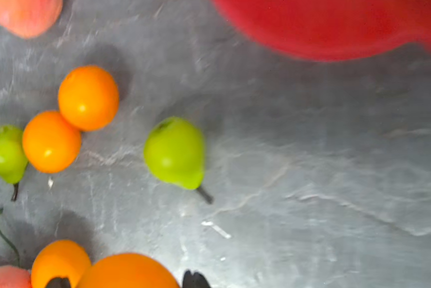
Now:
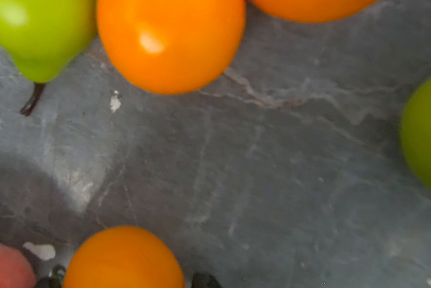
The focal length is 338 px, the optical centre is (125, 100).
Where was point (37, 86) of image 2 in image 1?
[14, 186]
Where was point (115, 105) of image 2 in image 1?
[50, 184]
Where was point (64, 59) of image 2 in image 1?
[18, 169]
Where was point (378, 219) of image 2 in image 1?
[170, 199]
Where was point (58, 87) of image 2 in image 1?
[25, 183]
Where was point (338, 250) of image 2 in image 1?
[161, 221]
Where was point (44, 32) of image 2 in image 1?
[5, 161]
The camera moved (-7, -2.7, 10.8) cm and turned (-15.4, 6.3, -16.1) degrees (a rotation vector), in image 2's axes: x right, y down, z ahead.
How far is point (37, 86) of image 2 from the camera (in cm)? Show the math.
In image 1: (14, 186)
Lens distortion: small, but non-square pixels can throw off triangulation
Depth by eye: about 10.0 cm
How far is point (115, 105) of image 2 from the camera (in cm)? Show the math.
In image 1: (50, 184)
Lens distortion: small, but non-square pixels can throw off triangulation
Depth by eye: about 9.9 cm
